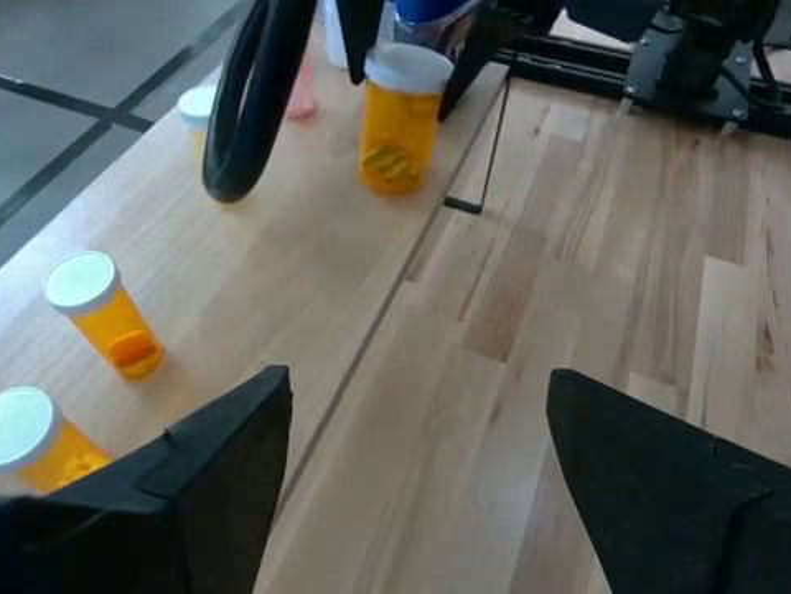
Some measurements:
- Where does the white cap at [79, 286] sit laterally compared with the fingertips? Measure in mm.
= left 125
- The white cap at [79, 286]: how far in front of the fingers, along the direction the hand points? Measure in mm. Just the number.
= 94
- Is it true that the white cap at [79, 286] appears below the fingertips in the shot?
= no
